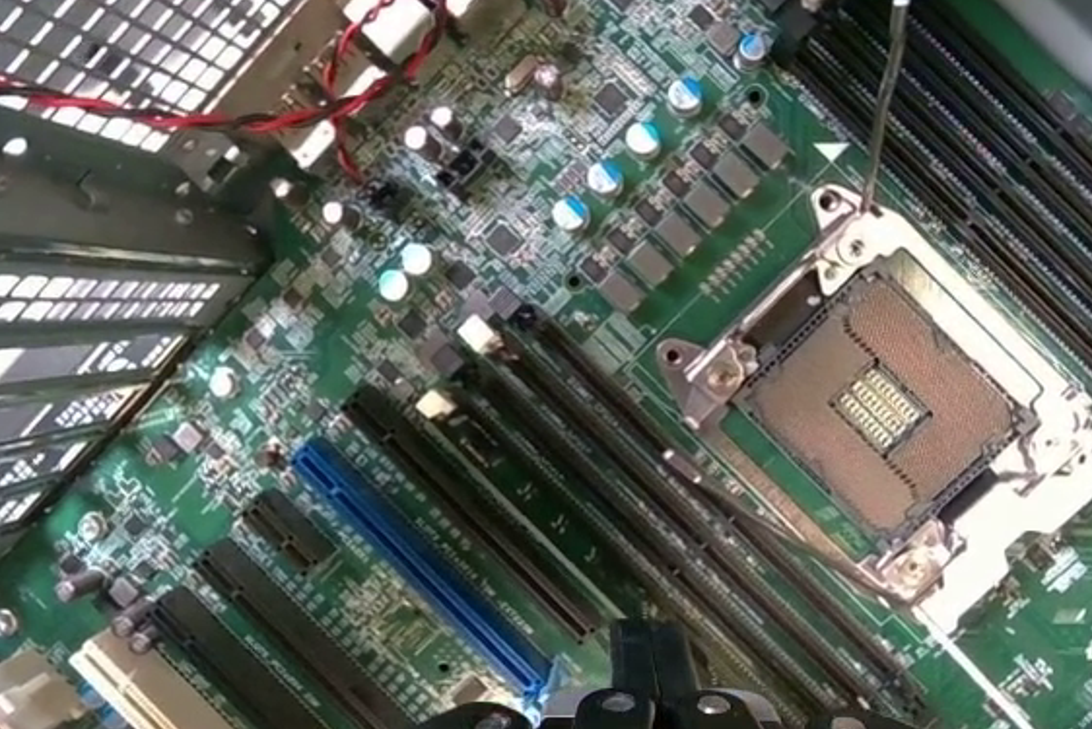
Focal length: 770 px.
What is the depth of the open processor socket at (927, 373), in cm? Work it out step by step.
True span ~ 6.3 cm
Opposite edges: (820, 483), (993, 307)
Apparent span = sqrt((993 - 820)**2 + (483 - 307)**2) = 247 px
Depth = focal length * true span / apparent span = 770 * 6.3 / 247 = 19.6 cm
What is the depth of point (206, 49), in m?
0.159
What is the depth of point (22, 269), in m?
0.132
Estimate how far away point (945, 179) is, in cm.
19.3
